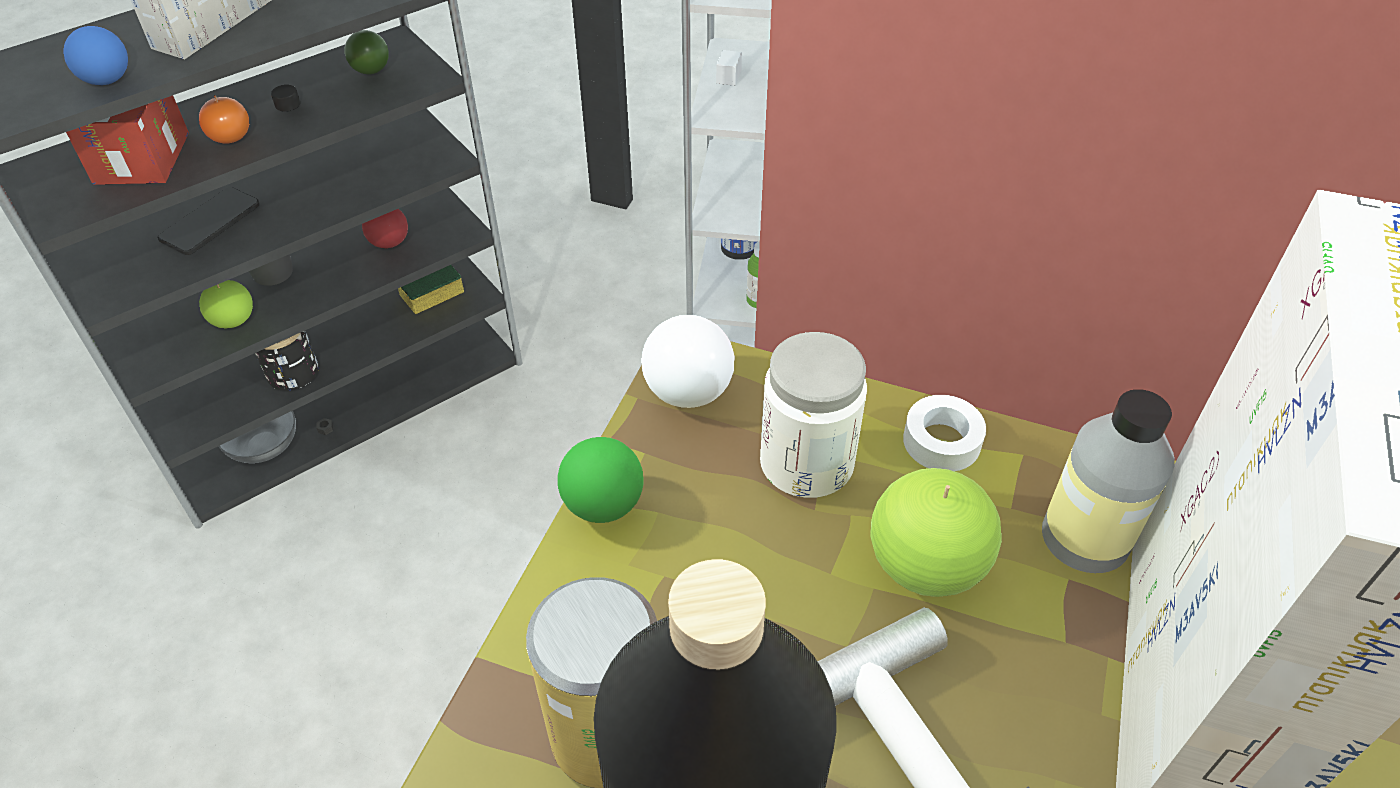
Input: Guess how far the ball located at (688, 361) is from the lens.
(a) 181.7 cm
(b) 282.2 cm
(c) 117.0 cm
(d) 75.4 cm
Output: d
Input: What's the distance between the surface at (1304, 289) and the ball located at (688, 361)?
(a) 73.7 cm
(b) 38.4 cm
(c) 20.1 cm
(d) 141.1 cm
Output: b
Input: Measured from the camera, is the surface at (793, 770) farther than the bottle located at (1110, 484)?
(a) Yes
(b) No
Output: b
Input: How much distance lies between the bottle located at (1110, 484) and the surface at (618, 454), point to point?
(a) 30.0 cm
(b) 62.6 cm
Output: a
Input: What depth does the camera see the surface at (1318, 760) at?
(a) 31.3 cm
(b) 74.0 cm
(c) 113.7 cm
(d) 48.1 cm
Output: d
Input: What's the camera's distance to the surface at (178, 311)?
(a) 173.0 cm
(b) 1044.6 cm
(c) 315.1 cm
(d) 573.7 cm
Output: a
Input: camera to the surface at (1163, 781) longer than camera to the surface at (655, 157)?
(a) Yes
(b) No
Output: b
